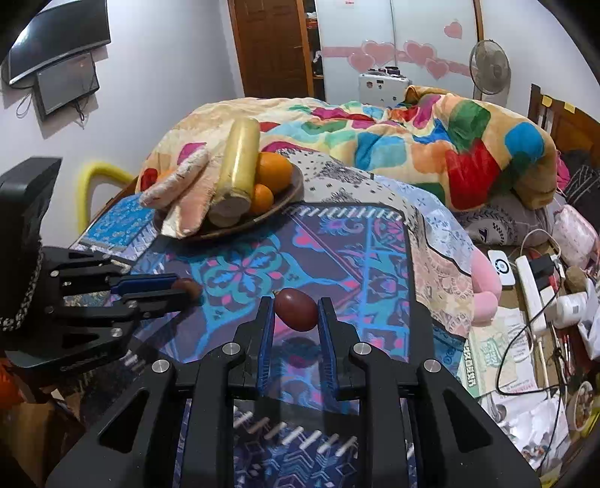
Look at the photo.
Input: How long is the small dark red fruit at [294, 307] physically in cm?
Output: 2.6 cm
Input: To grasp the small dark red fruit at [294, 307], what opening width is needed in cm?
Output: 1.8 cm
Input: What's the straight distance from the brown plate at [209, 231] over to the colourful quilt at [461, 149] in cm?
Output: 56.7 cm
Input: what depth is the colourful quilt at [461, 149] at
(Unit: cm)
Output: 41.0 cm
